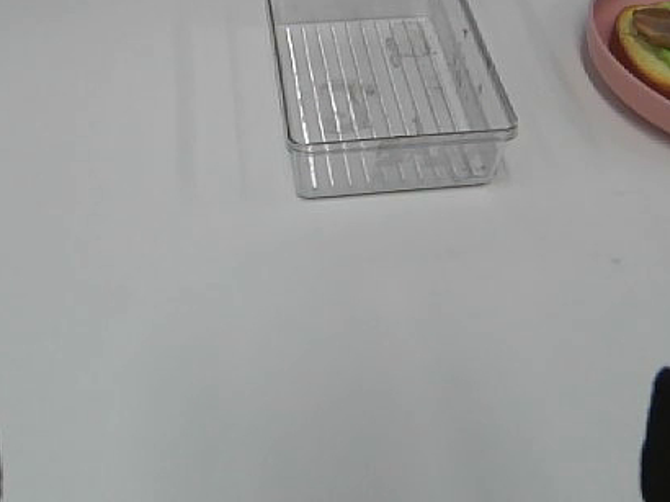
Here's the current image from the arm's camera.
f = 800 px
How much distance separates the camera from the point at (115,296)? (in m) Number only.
0.431

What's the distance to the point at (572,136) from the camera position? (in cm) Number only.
52.2

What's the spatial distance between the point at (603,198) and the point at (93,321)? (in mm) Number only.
303

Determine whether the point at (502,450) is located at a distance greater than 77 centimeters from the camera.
No.

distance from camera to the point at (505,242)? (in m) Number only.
0.465

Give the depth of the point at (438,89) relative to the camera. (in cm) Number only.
54.8

